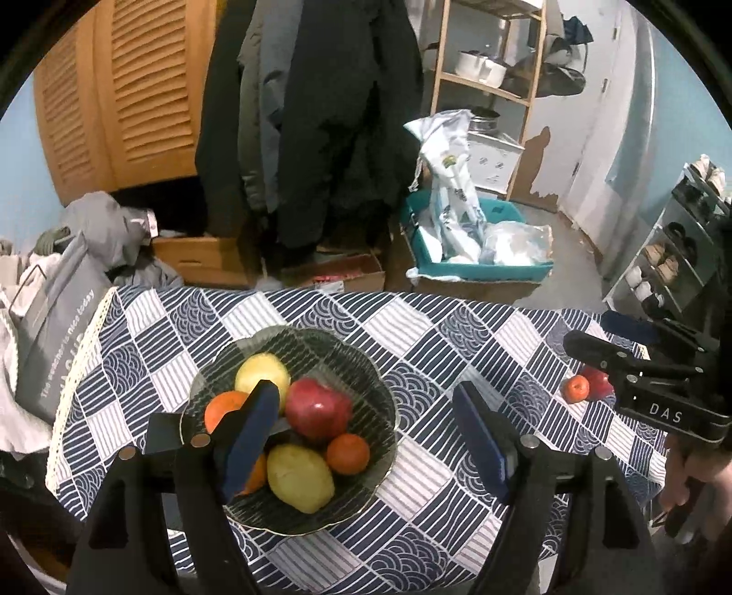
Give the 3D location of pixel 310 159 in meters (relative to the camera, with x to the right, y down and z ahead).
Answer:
(-0.094, -0.263, 0.438)

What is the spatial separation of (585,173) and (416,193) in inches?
62.39

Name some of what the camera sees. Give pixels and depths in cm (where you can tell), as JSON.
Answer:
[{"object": "grey bag", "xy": [51, 321]}, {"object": "red apple", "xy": [600, 382], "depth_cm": 32.2}, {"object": "teal bin", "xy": [480, 270], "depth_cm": 54.2}, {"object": "small tangerine", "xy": [575, 389], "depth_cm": 32.9}, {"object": "dark glass bowl", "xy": [366, 366]}]

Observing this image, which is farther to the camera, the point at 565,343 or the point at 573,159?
the point at 573,159

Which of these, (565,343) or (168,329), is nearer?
(565,343)

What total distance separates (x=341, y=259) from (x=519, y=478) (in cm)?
79.5

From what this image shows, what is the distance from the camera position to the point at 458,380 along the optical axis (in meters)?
0.344

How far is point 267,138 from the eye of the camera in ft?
1.390

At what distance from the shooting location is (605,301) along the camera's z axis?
1052 millimetres

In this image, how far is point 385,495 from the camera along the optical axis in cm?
25.3

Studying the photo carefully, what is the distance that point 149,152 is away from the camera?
469 millimetres

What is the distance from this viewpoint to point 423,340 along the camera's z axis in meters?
0.370

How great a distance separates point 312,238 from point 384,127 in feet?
0.907

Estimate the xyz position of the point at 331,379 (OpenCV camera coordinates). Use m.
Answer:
(-0.042, 0.090, 0.348)

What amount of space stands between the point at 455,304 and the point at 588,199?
1.750m

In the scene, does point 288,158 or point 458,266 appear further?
point 458,266

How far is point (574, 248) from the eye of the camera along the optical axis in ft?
4.364

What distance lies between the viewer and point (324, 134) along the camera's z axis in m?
0.409
